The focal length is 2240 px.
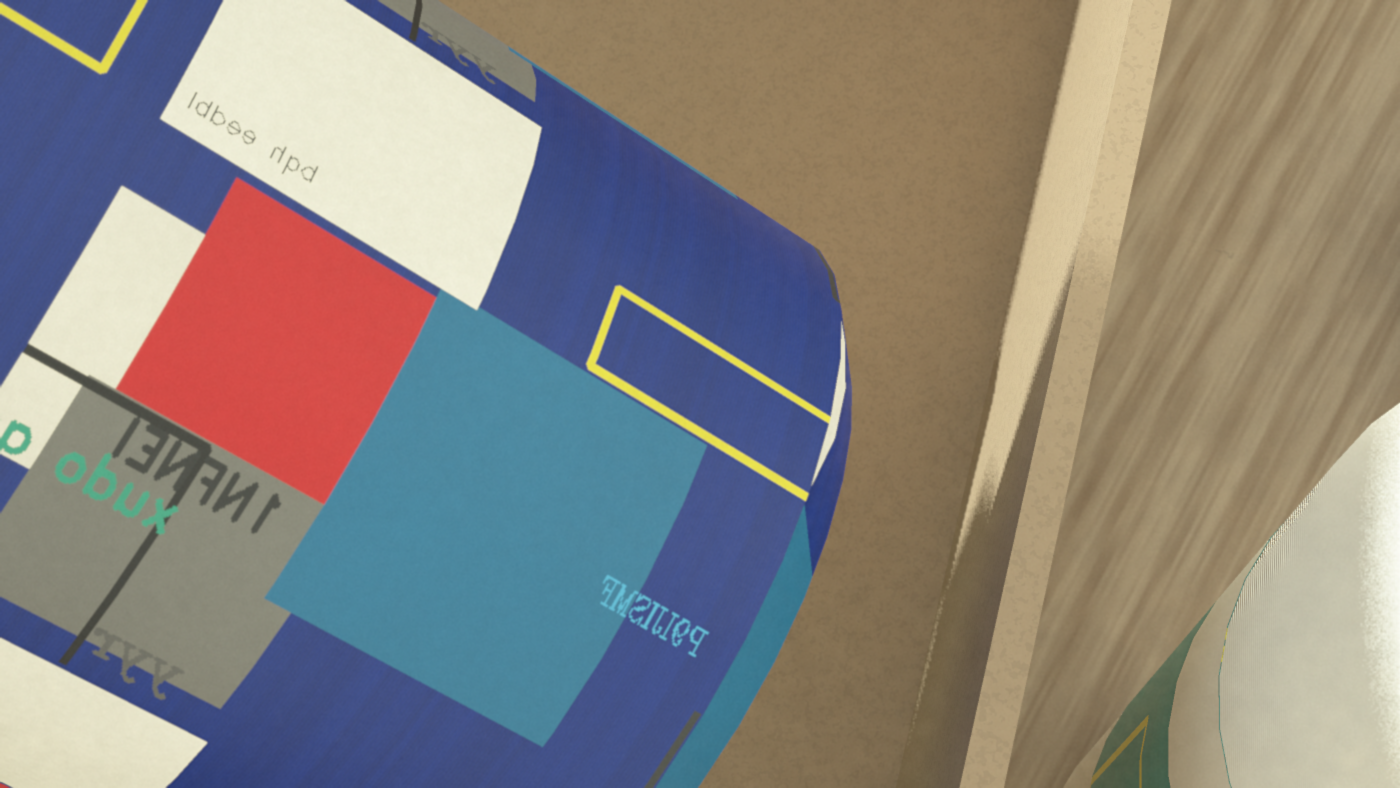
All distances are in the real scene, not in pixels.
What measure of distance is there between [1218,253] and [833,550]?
8.2 cm

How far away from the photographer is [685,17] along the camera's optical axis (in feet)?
1.222

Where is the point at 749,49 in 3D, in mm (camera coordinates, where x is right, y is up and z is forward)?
(8, 57, 370)

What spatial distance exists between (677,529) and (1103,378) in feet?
0.603

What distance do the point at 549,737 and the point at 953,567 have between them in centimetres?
14.6

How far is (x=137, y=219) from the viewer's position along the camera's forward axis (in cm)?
16.6

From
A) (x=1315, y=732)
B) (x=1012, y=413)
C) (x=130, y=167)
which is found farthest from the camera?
(x=1012, y=413)

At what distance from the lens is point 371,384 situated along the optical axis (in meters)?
0.173

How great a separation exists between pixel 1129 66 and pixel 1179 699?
0.067 meters

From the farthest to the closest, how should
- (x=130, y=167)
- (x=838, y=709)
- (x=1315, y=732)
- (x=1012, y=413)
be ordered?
(x=838, y=709) > (x=1012, y=413) > (x=1315, y=732) > (x=130, y=167)

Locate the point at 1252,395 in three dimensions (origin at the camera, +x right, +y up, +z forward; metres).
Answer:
(0.087, 0.000, 0.353)

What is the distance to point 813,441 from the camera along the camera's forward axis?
0.627 ft

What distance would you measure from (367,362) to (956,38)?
0.218 meters

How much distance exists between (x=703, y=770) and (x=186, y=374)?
0.184ft

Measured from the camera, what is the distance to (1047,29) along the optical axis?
1.222 feet

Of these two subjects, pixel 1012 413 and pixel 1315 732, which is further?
pixel 1012 413

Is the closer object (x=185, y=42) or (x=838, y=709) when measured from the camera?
(x=185, y=42)

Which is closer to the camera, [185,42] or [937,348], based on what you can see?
[185,42]

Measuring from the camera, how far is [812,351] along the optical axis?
0.196 meters

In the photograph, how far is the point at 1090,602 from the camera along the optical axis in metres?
0.341

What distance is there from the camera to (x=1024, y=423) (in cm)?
24.5

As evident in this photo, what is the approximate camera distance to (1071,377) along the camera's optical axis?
225 mm

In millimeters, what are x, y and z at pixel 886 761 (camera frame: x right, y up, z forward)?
(27, -54, 329)
